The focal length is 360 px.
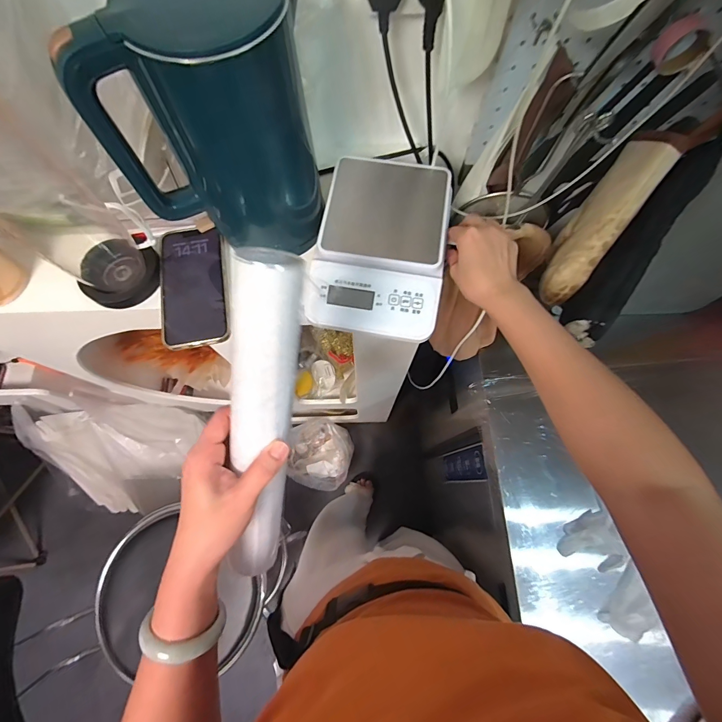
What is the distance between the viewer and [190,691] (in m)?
0.277

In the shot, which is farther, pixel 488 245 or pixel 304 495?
pixel 304 495

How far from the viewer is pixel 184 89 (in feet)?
0.927

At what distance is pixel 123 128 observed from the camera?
36.4 centimetres

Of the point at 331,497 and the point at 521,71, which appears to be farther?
the point at 331,497

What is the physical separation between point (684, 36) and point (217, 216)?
0.556m

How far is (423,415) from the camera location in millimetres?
1287

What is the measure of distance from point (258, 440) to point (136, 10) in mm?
324

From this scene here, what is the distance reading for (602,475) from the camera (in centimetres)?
30.4

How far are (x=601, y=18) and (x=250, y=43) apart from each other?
28.2 centimetres

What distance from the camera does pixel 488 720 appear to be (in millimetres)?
177

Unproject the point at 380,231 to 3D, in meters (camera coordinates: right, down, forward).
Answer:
(0.036, -0.234, 0.643)

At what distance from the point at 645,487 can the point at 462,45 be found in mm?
420

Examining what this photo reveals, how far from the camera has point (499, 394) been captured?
626 mm

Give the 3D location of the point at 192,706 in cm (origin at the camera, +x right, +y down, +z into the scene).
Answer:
(-13.0, 26.7, 27.5)

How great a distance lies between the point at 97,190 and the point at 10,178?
85mm

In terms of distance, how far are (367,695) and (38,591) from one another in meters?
1.773

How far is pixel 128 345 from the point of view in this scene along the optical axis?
2.773 feet

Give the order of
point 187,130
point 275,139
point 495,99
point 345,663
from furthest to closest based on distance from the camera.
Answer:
point 495,99 > point 275,139 > point 187,130 > point 345,663

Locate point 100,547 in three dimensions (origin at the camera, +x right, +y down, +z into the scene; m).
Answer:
(-1.078, 0.770, 1.473)

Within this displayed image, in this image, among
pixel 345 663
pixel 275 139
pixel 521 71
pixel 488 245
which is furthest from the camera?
pixel 521 71

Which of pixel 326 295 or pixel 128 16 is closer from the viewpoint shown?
pixel 128 16

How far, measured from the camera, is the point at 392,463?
1.389 metres
